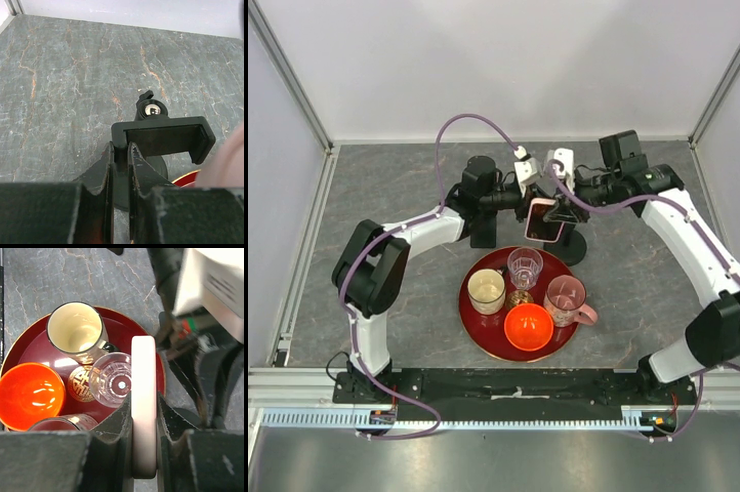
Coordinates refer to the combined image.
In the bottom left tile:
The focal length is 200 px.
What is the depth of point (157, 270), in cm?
16.0
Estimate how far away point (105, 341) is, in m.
0.32
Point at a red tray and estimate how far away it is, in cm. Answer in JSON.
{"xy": [30, 347], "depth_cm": 38.9}
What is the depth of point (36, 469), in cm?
3.1
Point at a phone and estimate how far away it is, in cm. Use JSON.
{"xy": [143, 375], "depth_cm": 9.6}
